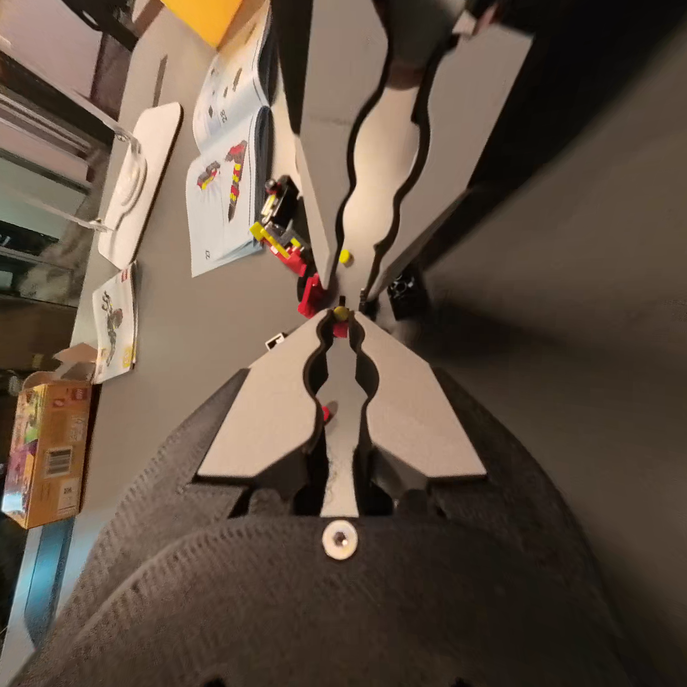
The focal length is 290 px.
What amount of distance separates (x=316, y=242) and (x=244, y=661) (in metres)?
0.130

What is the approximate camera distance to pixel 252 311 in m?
0.228

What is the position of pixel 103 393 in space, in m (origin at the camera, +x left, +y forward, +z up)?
(0.305, 0.367, -0.064)

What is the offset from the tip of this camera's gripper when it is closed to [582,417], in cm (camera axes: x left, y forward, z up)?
(-9.0, -4.4, -4.3)

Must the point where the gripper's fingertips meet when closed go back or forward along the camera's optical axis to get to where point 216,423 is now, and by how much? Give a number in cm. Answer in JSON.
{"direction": "back", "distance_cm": 7.6}

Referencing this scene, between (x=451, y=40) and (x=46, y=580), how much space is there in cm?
64.9

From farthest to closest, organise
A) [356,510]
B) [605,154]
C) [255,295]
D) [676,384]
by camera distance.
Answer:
[255,295] → [356,510] → [605,154] → [676,384]

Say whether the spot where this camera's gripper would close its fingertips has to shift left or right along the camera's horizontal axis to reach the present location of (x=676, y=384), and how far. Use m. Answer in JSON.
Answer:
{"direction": "right", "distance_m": 0.111}

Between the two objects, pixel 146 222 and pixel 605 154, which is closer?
pixel 605 154

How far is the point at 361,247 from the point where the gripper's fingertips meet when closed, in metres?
0.052

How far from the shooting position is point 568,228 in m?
0.119

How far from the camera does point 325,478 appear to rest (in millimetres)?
167

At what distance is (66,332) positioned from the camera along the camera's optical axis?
213.8 cm

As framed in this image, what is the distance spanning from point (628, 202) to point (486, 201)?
0.169ft

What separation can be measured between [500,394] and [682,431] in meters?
0.053

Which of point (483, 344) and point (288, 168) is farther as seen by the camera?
point (288, 168)

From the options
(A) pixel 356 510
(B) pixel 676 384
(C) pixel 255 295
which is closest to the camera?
(B) pixel 676 384

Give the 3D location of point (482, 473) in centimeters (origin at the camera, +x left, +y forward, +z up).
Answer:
(-3.1, 6.5, -2.9)

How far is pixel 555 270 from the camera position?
0.120 m

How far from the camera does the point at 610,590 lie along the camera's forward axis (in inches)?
3.82

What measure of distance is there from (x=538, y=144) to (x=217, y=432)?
0.175 m

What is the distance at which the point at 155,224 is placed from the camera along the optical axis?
360 mm

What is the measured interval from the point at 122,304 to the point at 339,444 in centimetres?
35.1

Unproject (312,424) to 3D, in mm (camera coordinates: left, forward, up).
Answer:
(8, 76, -21)

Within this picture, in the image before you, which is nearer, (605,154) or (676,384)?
(676,384)

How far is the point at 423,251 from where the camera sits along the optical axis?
154 mm

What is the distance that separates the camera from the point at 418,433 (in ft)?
0.243
